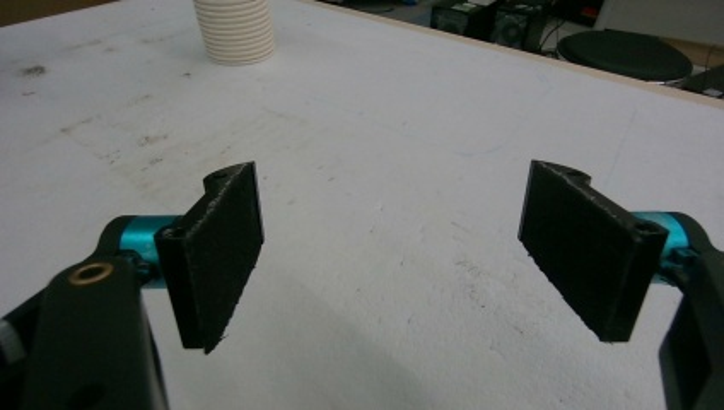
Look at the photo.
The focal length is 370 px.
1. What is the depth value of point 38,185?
About 24.2 cm from the camera.
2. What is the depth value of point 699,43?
About 143.1 cm from the camera.
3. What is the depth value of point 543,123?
About 29.7 cm from the camera.
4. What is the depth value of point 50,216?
About 22.1 cm from the camera.
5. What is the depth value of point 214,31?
About 36.2 cm from the camera.
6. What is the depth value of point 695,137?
About 28.3 cm from the camera.
